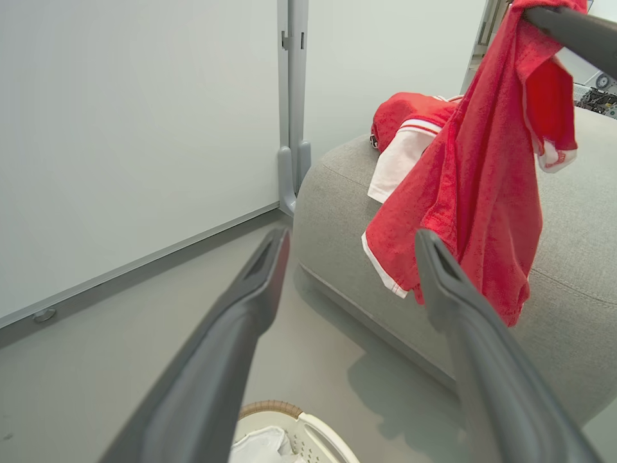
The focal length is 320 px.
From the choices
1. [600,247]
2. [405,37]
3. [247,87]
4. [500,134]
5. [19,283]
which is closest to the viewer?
[500,134]

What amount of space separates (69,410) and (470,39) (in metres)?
1.70

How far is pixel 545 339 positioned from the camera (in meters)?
0.34

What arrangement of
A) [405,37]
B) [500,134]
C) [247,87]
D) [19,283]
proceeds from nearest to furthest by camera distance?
[500,134] → [19,283] → [247,87] → [405,37]

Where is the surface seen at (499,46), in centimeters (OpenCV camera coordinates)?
(12.6, -12.3, 18.6)

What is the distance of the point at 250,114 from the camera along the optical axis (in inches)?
28.48

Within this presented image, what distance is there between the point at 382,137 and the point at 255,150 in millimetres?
392

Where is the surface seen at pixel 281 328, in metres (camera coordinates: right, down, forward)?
(-0.054, 0.202, 0.669)

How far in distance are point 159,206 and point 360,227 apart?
44.2 cm

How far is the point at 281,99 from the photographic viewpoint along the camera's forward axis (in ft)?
2.50

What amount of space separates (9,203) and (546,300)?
0.78m

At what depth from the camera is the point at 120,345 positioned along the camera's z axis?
63.4 centimetres

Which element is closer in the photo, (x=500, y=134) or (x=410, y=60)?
(x=500, y=134)

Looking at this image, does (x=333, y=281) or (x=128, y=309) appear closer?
(x=333, y=281)

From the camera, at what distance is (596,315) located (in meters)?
0.32

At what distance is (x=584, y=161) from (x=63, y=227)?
0.97m

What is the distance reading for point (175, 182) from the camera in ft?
2.24

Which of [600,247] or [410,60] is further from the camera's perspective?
[410,60]

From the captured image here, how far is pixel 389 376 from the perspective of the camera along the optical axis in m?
0.59

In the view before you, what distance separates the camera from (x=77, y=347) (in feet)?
2.06

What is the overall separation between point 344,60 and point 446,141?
0.71 m

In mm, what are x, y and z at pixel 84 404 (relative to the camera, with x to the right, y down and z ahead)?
(-368, 286, 545)

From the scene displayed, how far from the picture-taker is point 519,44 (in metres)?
0.18
